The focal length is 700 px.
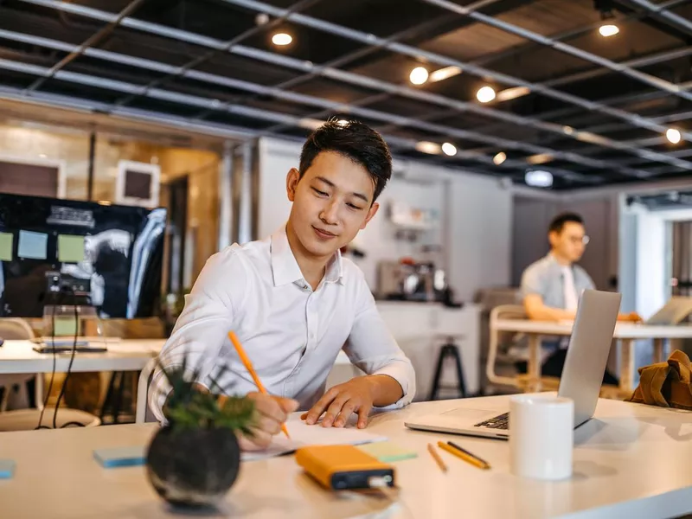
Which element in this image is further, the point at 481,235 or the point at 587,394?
the point at 481,235

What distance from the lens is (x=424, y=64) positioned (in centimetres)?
533

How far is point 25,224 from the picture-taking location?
91.9 inches

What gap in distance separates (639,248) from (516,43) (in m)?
5.90

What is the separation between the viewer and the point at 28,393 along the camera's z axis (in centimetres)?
334

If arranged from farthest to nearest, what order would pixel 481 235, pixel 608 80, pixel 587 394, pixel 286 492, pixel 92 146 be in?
pixel 481 235
pixel 92 146
pixel 608 80
pixel 587 394
pixel 286 492

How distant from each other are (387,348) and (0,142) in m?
5.73

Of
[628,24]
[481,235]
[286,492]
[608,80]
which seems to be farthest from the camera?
[481,235]

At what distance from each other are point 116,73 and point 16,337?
11.1 feet

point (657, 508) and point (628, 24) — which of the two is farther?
point (628, 24)

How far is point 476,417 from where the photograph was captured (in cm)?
138

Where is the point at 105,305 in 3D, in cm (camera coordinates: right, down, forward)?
(-87, 17, 251)

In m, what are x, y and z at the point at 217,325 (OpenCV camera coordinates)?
(-0.27, 0.14, 1.45)

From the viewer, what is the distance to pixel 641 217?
9961mm

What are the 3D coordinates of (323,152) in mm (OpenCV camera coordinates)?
(-50, -242, 1575)

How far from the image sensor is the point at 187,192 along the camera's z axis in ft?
26.9

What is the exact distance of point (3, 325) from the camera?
10.0 feet

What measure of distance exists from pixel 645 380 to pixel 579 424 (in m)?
0.49

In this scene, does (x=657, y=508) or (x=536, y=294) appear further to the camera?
(x=536, y=294)

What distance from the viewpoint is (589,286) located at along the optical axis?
4922mm

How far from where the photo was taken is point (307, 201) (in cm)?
155

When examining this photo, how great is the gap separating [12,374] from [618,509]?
99.0 inches

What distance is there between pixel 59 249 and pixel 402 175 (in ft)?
21.5
